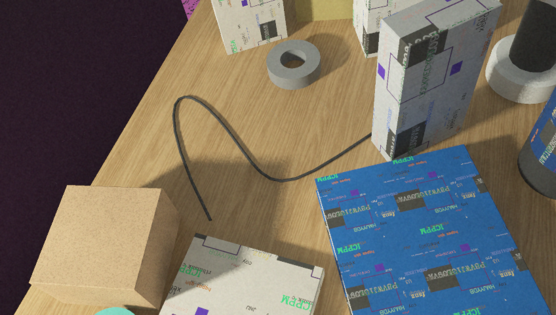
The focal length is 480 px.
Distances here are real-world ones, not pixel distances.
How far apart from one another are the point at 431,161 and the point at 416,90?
3.59 inches

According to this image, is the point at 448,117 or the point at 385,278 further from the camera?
the point at 448,117

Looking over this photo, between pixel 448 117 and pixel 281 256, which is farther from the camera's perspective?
pixel 448 117

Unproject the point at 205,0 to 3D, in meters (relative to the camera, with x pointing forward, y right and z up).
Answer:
(0.688, -0.105, 0.227)

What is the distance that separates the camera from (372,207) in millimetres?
450

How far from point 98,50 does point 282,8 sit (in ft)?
1.78

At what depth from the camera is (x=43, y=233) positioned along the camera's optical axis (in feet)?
3.05

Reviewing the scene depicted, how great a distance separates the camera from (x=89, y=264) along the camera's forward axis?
1.353ft

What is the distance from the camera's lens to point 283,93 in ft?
1.88

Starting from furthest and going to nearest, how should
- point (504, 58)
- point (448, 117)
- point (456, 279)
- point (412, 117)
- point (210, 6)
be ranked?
point (210, 6), point (504, 58), point (448, 117), point (412, 117), point (456, 279)

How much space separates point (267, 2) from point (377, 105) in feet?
0.67

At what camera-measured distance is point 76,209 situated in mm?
445

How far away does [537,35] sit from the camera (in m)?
0.47

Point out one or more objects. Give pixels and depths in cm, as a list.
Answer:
- box (428, 72): 39.8 cm

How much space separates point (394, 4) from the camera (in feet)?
1.73

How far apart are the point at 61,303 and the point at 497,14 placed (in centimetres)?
47.0

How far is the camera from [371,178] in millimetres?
467

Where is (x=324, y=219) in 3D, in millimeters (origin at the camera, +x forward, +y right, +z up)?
(476, 47, -62)
